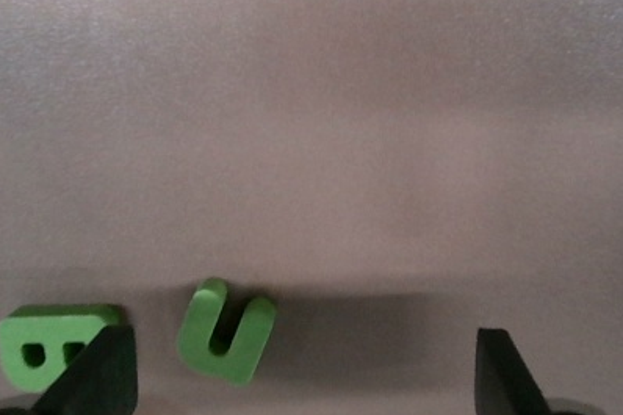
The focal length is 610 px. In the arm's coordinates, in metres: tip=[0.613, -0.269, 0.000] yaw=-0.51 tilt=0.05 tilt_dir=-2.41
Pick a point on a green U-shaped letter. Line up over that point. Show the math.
Green U-shaped letter: pixel (229, 328)
Going straight down, the gripper lands at: (307, 349)
Offset right in the image ≈ -0.022 m
Offset up in the image ≈ 0.006 m
Image right, in the arm's axes = (cos(yaw), sin(yaw)) = (cos(-0.51), sin(-0.51)) = (0.873, -0.488)
Image up, in the arm's axes = (-sin(yaw), cos(yaw)) = (0.488, 0.873)
Move = offset right × image right + offset up × image up = -0.022 × (0.873, -0.488) + 0.006 × (0.488, 0.873) = (-0.016, 0.016) m
Target = tip + move = (0.613, -0.269) + (-0.016, 0.016) = (0.597, -0.253) m
Distance to move = √((-0.016)² + 0.016²) = 0.023 m
Lined up before moving (within 0.02 m)? 0.023 ≥ 0.02, so no
